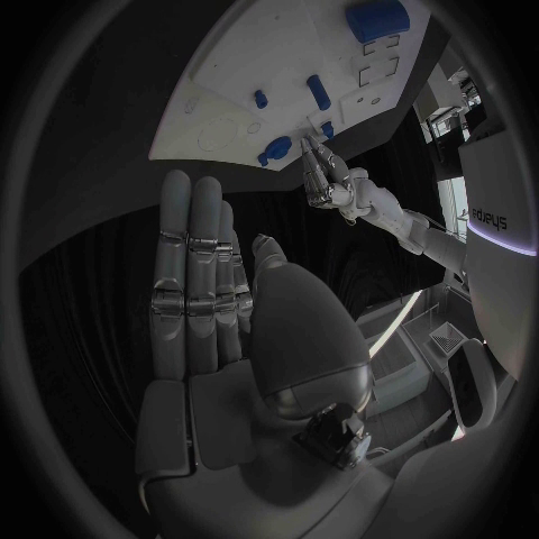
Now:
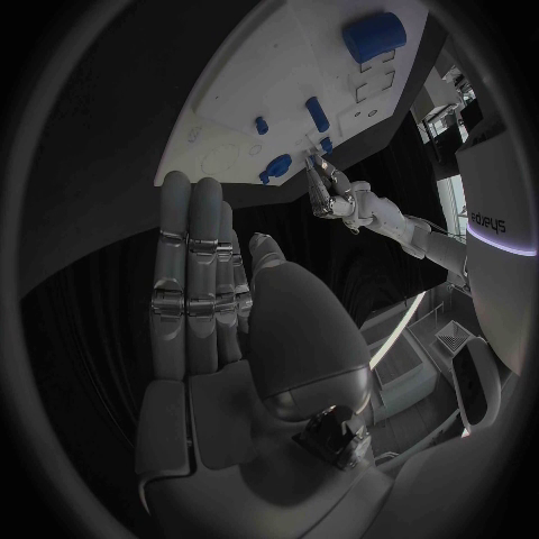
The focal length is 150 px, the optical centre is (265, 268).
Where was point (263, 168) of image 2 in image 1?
[262, 150]
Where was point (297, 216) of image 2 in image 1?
[295, 205]
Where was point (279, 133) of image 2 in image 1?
[279, 110]
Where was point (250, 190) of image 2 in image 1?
[249, 172]
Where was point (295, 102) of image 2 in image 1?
[296, 79]
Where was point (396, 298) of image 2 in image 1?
[392, 294]
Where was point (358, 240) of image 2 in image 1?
[356, 234]
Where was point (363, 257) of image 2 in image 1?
[360, 251]
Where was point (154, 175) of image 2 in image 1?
[149, 148]
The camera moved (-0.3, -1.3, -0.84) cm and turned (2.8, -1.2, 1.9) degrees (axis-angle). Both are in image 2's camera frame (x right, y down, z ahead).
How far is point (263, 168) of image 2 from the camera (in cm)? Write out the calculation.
In image 1: (262, 150)
Lens distortion: too large to triangulate
Depth ≈ 29.9 cm
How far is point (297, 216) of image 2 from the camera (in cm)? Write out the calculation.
In image 1: (295, 205)
Lens distortion: too large to triangulate
Depth ≈ 101.3 cm
